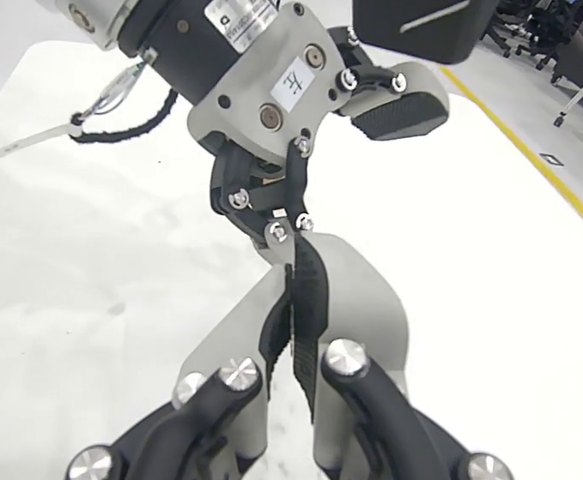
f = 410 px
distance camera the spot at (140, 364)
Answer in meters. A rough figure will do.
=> Looks like 0.22 meters.
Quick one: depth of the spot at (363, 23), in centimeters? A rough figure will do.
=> 13 centimeters from the camera.
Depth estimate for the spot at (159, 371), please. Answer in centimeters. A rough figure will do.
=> Looks like 21 centimeters.
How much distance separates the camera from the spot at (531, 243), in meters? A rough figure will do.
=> About 0.39 meters.
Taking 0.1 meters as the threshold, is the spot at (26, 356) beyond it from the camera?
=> yep
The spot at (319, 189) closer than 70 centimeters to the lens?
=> yep
